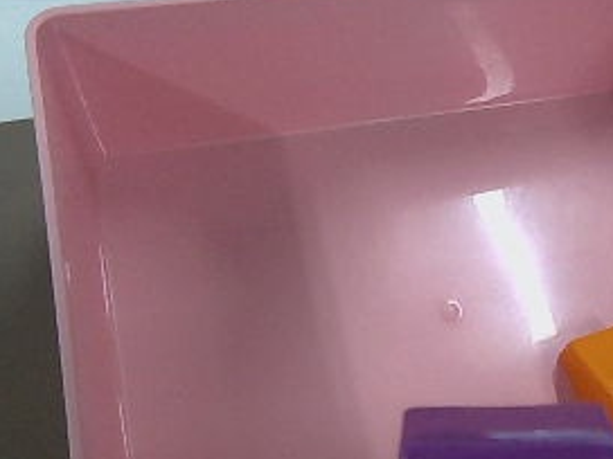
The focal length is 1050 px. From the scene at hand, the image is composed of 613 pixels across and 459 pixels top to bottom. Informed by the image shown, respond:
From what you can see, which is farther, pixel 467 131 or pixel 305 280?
pixel 467 131

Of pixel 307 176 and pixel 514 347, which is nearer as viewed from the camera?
pixel 514 347

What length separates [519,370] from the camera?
18.85 inches

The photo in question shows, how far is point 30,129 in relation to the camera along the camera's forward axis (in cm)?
53.9

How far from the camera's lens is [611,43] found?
520 millimetres

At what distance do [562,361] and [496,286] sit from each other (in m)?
0.050

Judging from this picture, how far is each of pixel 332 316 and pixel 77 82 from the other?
15.2cm

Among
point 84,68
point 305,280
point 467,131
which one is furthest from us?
point 467,131

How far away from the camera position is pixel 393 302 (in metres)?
0.493

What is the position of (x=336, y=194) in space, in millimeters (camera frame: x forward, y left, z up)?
(520, -15, 17)

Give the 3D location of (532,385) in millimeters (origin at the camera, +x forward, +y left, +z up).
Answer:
(475, -104, -73)

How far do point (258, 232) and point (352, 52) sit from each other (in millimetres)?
97

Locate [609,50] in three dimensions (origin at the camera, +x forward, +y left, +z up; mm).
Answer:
(523, -154, 92)

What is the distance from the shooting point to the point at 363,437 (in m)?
0.462

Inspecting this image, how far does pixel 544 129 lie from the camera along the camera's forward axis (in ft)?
1.778

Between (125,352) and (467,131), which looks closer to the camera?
(125,352)

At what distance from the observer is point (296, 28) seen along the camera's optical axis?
469mm

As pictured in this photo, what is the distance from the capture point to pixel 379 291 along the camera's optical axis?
0.496 metres

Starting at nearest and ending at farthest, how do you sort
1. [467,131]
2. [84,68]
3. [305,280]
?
[84,68]
[305,280]
[467,131]

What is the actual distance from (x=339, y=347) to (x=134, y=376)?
0.091 m

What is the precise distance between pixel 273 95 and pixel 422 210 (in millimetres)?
91

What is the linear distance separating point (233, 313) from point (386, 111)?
0.132 metres

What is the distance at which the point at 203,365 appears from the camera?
1.562ft
